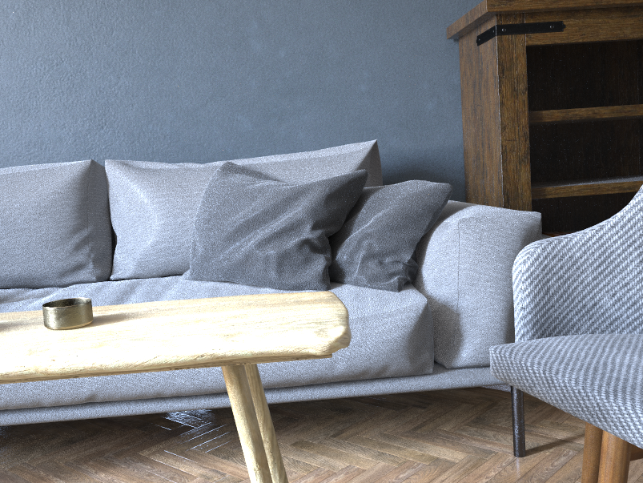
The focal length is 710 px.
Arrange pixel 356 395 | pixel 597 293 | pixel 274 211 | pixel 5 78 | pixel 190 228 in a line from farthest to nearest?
pixel 5 78
pixel 190 228
pixel 274 211
pixel 356 395
pixel 597 293

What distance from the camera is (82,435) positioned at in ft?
6.68

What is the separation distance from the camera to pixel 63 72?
2.41 meters

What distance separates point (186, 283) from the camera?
200 cm

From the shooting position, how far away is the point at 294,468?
1.74 m

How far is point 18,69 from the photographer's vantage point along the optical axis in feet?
7.87

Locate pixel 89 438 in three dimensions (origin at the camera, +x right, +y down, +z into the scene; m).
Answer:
(-0.66, 0.56, 2.01)

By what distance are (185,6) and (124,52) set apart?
26cm

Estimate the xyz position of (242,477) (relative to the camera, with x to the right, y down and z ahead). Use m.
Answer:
(-0.19, 0.57, 1.70)

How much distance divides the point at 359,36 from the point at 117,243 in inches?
43.0

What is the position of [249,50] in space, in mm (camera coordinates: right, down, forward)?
(-251, -666, 2452)

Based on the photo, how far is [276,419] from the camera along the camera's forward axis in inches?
81.8

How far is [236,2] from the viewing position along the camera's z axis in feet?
7.97

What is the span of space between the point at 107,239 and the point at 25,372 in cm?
151

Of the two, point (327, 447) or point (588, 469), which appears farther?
point (327, 447)

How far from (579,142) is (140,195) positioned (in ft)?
5.01

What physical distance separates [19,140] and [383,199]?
136 centimetres

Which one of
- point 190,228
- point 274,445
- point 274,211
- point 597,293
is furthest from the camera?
point 190,228

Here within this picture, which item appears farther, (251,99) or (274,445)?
(251,99)

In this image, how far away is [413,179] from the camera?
8.36ft

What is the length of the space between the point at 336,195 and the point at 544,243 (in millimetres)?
680

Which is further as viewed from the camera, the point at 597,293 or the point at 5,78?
the point at 5,78

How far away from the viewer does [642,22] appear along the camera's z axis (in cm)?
212
